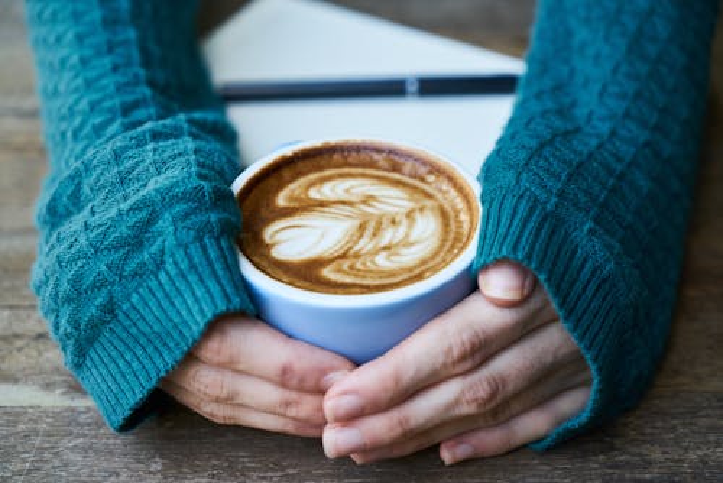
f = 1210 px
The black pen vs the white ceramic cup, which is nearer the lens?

white ceramic cup

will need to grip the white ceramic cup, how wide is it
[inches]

3.0

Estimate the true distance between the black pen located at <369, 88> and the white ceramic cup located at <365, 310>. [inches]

8.3

